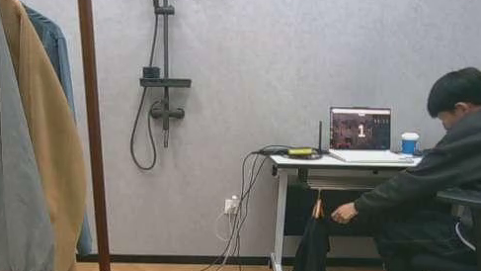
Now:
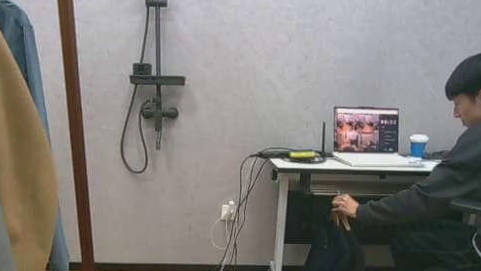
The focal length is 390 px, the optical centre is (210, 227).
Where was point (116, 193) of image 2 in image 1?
[125, 188]
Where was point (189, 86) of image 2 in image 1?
[194, 88]
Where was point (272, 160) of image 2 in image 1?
[272, 157]
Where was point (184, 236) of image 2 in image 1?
[189, 229]
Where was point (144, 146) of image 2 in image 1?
[153, 144]
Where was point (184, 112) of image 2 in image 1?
[189, 112]
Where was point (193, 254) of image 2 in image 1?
[198, 246]
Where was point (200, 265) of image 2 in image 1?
[205, 257]
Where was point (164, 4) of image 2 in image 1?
[172, 12]
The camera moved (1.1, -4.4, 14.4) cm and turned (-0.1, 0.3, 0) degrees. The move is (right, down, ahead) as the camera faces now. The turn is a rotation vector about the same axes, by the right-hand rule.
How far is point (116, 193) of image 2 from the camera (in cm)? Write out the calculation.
Match in image 1: (125, 188)
Lens distortion: small
With the camera's turn undone = (125, 188) rotated by (0.1, -0.3, 0) degrees = (123, 187)
Parallax in x = 123 - 116 = 7 px, too small to triangulate
Depth by eye ≈ 224.3 cm
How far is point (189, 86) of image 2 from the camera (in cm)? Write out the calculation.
Match in image 1: (194, 88)
Lens distortion: small
With the camera's turn undone = (194, 88) rotated by (0.1, -0.3, 0) degrees = (192, 87)
Parallax in x = 192 - 189 = 3 px, too small to triangulate
Depth by eye ≈ 207.4 cm
